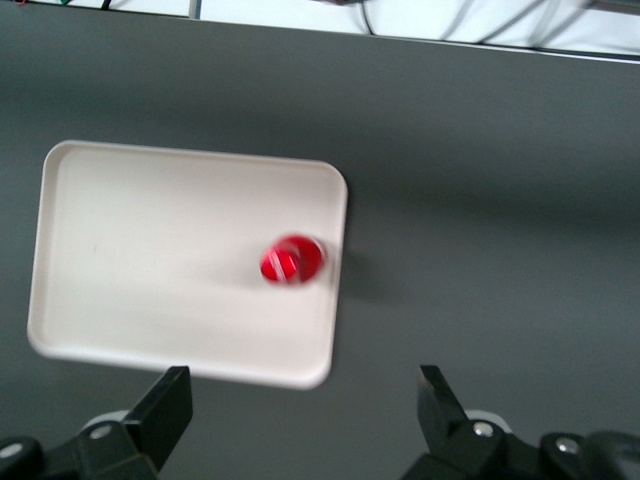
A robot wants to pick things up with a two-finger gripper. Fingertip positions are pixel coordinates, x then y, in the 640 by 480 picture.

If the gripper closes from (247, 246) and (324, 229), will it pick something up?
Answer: No

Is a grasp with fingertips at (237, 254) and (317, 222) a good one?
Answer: No

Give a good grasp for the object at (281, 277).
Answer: [[285, 229], [302, 294]]

